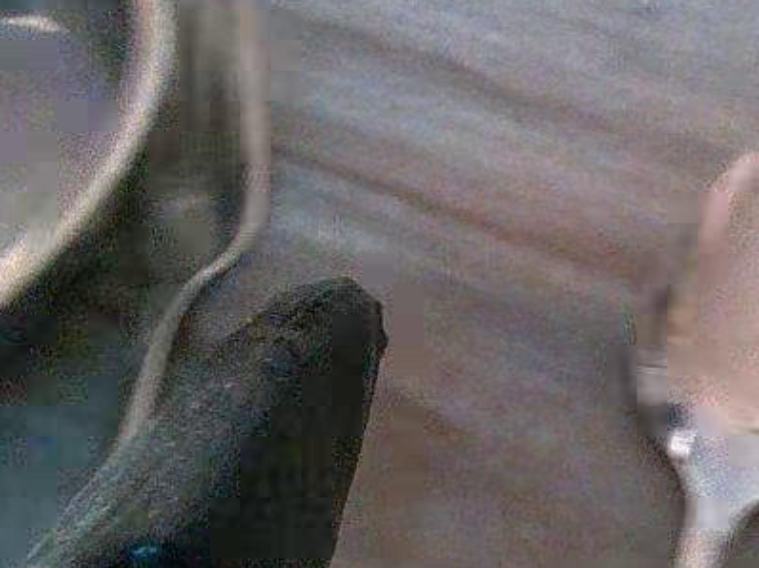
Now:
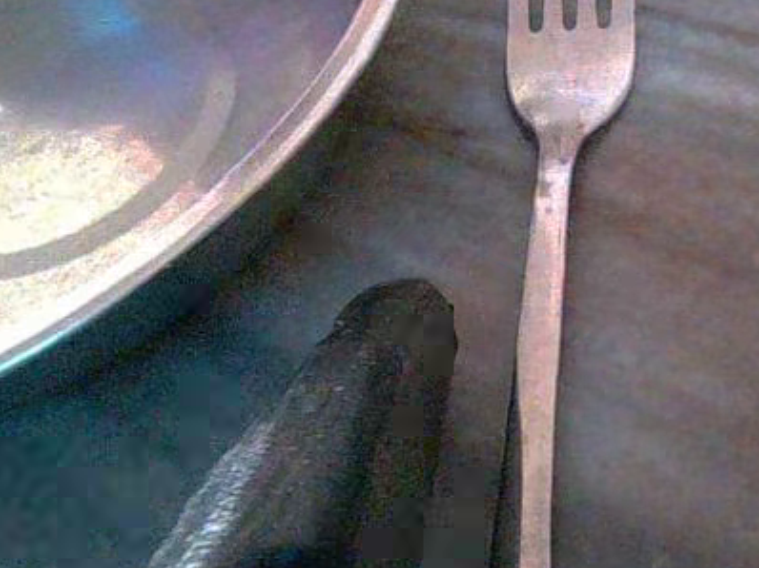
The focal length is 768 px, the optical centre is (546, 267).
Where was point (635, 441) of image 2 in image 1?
out of view
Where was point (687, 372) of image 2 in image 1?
hidden
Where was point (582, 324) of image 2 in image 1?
hidden
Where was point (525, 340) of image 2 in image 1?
hidden
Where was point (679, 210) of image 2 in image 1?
hidden
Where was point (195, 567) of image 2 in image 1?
on the gripper
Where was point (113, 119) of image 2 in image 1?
out of view
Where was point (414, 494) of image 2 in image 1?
on the gripper
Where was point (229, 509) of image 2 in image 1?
on the gripper
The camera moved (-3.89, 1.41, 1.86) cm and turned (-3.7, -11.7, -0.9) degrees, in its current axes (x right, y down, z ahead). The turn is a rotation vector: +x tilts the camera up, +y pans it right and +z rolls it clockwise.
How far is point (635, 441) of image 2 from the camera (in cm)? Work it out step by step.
Same point in image 1: out of view, so can't triangulate
Depth: about 9.9 cm
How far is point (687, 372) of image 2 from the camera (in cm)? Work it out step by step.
Same point in image 1: hidden, so can't triangulate
Depth: about 10.3 cm
